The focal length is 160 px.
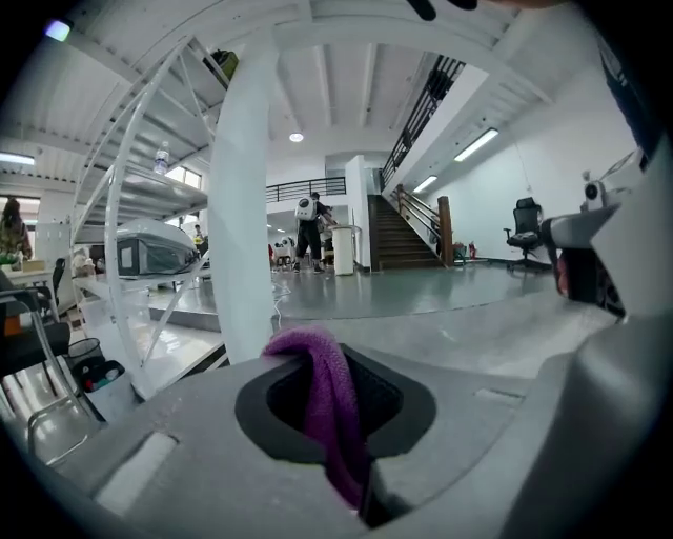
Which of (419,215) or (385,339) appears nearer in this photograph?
(385,339)

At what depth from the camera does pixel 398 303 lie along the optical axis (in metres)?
0.996

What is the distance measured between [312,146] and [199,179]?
4963 millimetres

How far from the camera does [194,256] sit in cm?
64.1

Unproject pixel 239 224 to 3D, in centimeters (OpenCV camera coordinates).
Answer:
(-44.8, -19.8, 65.9)

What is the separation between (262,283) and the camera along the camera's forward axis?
812 millimetres

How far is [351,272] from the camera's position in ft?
7.964

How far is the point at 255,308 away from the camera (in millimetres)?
741

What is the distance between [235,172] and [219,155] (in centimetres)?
15.9

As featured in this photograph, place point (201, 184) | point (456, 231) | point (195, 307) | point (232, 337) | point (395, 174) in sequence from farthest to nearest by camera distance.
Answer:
point (201, 184)
point (395, 174)
point (456, 231)
point (195, 307)
point (232, 337)

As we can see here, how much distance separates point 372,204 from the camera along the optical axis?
2497mm

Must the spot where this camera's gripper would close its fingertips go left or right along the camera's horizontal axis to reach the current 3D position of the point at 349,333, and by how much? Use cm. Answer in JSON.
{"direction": "right", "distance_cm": 6.9}

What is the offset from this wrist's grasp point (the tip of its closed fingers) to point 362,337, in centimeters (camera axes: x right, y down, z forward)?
(14.0, 33.7, 72.3)

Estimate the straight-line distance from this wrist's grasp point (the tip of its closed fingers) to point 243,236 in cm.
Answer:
74.7

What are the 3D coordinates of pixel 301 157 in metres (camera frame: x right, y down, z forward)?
(-1.449, -4.640, 5.834)

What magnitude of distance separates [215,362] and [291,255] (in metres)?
4.387

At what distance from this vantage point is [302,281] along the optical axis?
206.0 centimetres

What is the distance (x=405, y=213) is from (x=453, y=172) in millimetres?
1776

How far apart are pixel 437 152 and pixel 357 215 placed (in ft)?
7.912

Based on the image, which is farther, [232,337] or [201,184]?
[201,184]

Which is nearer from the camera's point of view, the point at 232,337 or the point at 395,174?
the point at 232,337

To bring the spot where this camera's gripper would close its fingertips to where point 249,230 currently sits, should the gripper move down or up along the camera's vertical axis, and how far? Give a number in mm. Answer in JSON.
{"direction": "up", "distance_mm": 238}

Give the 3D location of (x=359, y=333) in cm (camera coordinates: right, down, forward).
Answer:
(13.0, 36.5, 83.4)

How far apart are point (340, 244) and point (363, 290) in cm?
109.5

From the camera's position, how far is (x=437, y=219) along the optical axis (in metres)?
2.921

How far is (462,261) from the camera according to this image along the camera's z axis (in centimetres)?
273.4

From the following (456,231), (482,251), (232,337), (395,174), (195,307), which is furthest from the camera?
(395,174)
